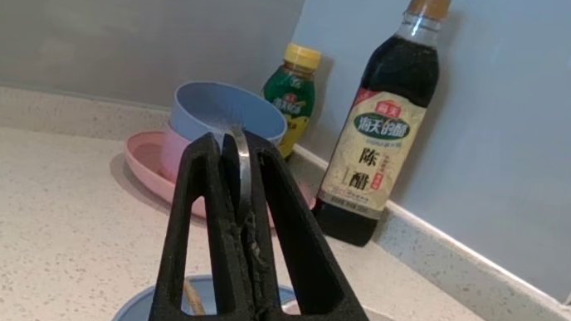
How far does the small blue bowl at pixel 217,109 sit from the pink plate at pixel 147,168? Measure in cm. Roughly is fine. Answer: Approximately 11 centimeters
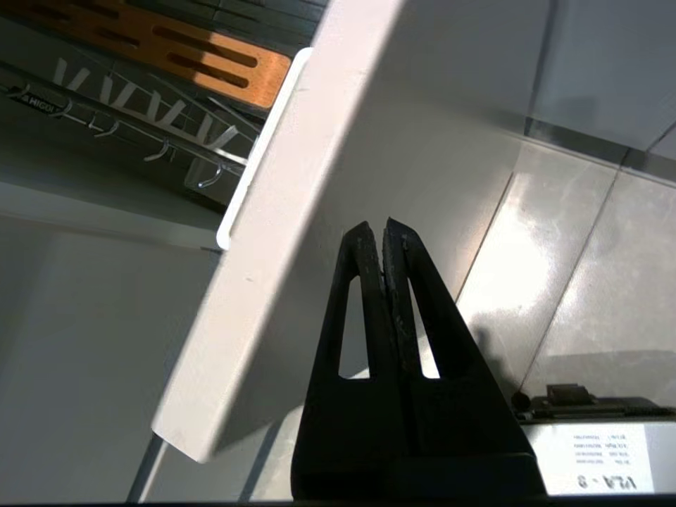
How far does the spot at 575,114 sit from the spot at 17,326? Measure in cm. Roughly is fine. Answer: Approximately 71 centimeters
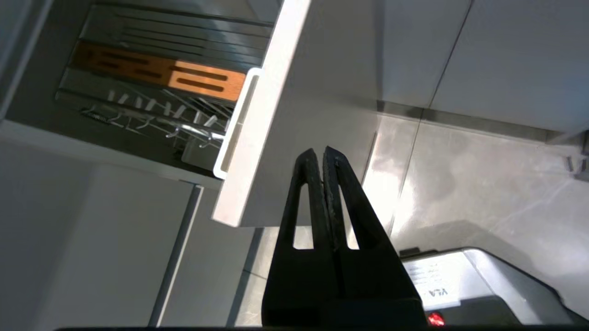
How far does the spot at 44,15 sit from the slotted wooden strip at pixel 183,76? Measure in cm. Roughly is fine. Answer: Approximately 21 centimeters
